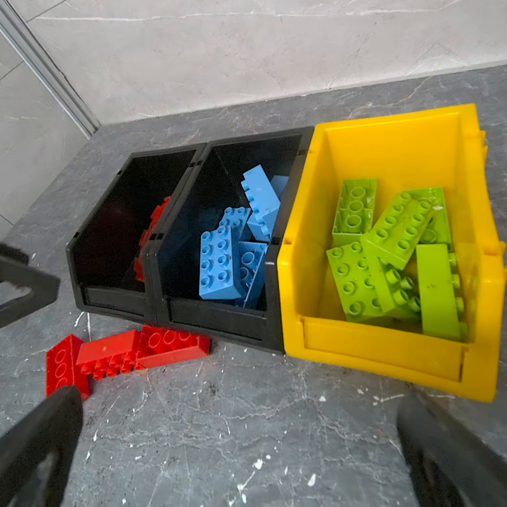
1. Checking: how far is the yellow bin at (375,354) from my camera right now? I need it in centimeters.
20.1 cm
2. Please say whether the yellow bin at (375,354) lies to the right of the robot's hand.
Yep
